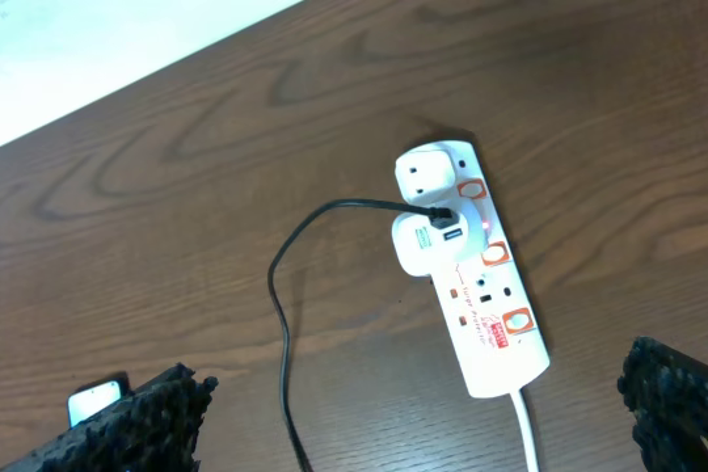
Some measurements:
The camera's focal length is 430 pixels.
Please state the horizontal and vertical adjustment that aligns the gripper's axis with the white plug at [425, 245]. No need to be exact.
2cm to the right; 7cm down
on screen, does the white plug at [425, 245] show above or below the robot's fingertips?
above
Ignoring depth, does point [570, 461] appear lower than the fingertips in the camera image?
yes
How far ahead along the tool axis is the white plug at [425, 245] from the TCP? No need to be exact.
21cm
